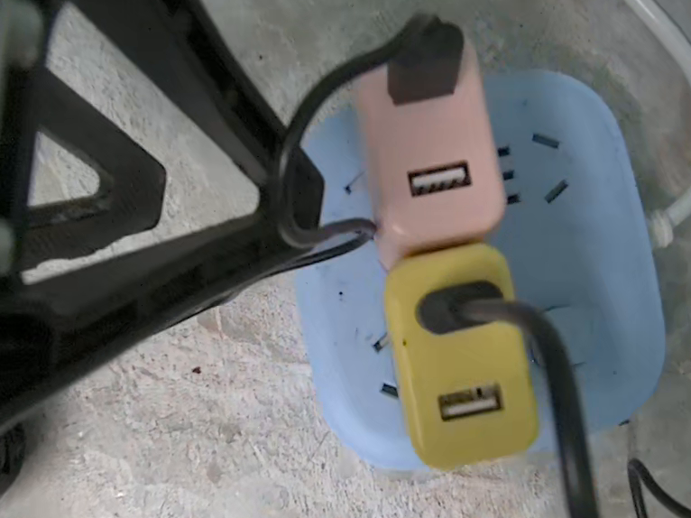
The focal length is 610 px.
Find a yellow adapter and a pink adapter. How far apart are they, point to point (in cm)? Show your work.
Yellow adapter: at (468, 401), depth ≈ 12.0 cm
Pink adapter: at (438, 194), depth ≈ 12.0 cm
Gap across the image ≈ 3.8 cm
Depth gap = 12.0 - 12.0 = 0.0 cm
Distance = √(gap across the image² + depth gap²) = √(3.8² + 0.0²) = 3.8 cm
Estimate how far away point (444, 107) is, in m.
0.120
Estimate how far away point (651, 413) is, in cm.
18.9
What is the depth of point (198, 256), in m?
0.092
